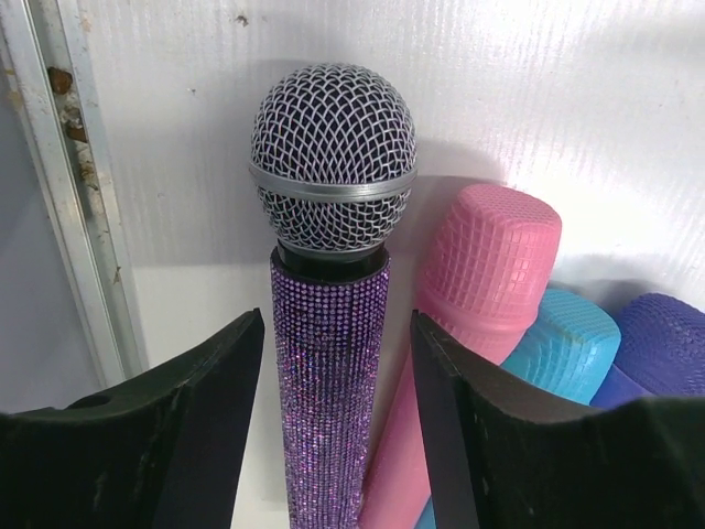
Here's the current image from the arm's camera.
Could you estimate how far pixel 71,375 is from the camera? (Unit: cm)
about 20.6 cm
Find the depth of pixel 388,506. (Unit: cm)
about 21.8 cm
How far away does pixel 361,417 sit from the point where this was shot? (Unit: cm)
about 17.0 cm
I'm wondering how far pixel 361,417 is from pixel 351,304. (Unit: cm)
about 5.9 cm
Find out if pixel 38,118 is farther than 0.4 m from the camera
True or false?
false
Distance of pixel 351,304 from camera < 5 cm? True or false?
false
